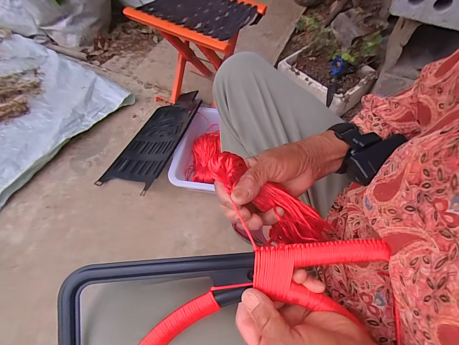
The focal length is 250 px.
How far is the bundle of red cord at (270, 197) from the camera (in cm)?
27.8
